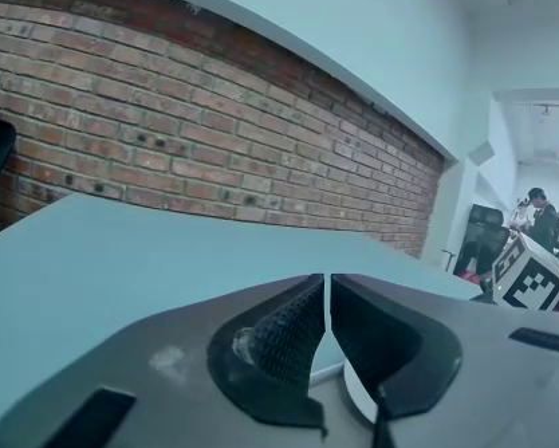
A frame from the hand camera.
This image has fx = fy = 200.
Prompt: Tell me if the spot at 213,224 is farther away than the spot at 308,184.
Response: No

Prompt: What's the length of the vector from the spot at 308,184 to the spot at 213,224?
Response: 41.3 centimeters

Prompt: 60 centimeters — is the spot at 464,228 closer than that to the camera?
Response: No

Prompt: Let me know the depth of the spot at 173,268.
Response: 38.6 centimeters

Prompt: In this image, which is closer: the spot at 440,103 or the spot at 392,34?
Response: The spot at 392,34

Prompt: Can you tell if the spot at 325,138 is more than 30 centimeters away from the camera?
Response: Yes

